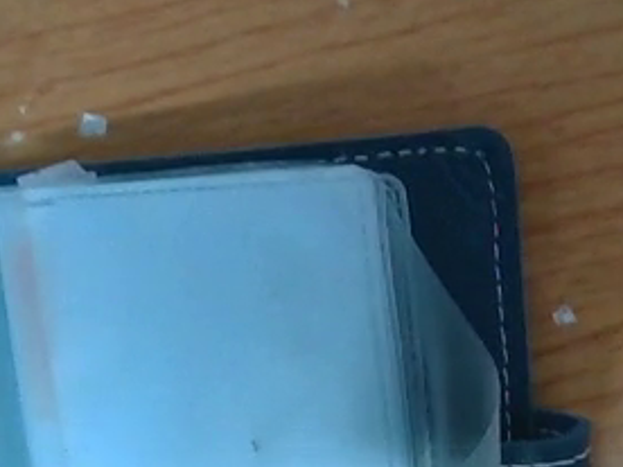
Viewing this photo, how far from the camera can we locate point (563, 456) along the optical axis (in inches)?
4.40

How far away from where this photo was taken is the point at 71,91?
0.464ft

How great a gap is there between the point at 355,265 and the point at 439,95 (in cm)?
2.8

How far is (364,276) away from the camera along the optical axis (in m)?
0.11

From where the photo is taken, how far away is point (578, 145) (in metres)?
0.12

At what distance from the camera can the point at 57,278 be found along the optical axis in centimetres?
13.2

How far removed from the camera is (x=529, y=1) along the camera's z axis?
0.12 m

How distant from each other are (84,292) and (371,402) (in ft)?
0.14

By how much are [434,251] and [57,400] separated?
60 millimetres

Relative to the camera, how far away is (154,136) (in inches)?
5.43

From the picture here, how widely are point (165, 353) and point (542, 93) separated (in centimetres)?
6.3

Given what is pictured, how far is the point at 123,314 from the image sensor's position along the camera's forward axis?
129mm

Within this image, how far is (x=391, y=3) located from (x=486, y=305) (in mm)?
44

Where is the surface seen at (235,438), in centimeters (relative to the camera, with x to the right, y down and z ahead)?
(-1.0, 2.9, 12.6)

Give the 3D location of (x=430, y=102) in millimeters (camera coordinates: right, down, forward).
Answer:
(17, -18, 124)

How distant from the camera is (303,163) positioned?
118mm

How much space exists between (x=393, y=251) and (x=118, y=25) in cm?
5.6

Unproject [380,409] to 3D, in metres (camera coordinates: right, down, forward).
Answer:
(0.009, 0.023, 0.115)
